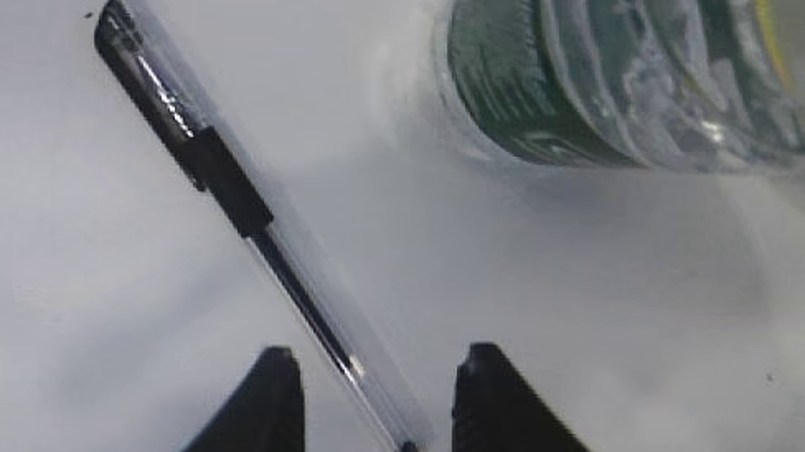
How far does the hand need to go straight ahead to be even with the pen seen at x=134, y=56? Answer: 111mm.
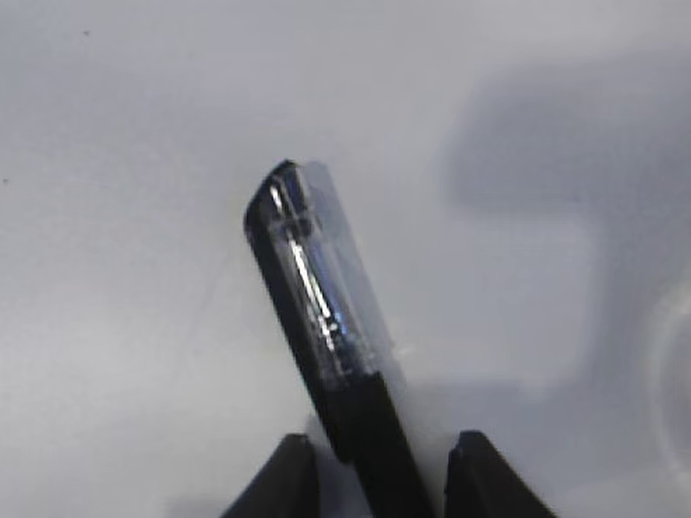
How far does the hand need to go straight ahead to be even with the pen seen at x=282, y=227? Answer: 17mm.
